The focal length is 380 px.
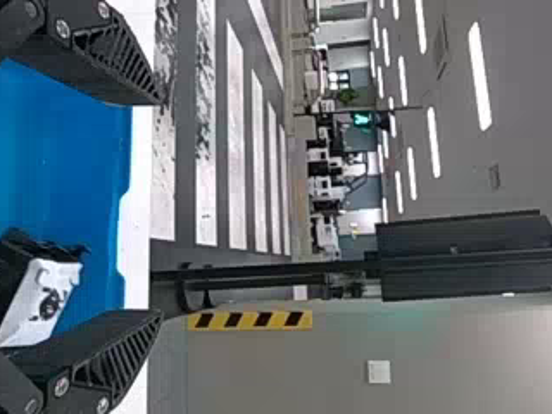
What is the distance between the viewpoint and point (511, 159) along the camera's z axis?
364.5 centimetres

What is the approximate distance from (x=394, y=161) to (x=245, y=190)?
520.9cm

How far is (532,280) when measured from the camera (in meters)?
1.477

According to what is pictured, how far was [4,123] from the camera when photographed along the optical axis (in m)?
0.340

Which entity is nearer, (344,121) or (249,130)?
(249,130)

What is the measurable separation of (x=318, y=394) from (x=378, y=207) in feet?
23.730

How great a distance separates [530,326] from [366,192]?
7203mm

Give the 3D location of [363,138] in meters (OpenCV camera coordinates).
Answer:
(2.010, -1.570, 8.512)

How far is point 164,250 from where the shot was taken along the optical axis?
2.221 m

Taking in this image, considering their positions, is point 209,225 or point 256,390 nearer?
point 256,390

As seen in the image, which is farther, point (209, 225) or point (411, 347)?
point (209, 225)

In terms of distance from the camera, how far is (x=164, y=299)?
86.34 inches

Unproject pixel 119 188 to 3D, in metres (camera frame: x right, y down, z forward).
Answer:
(-0.156, -0.018, 0.385)

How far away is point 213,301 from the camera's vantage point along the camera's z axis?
2872 millimetres

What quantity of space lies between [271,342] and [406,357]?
0.795 metres

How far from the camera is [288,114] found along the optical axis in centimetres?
707.3

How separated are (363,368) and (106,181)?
83.89 inches

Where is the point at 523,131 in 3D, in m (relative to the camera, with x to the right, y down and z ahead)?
(2.321, -0.705, 3.357)

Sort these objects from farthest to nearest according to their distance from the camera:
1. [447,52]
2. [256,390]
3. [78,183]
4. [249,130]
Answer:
[447,52] > [249,130] > [256,390] > [78,183]

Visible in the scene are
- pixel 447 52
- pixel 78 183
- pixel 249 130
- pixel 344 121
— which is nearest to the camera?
pixel 78 183

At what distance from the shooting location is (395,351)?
212.7 cm

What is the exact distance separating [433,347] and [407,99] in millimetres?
5931

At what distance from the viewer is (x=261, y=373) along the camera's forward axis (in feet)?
7.461
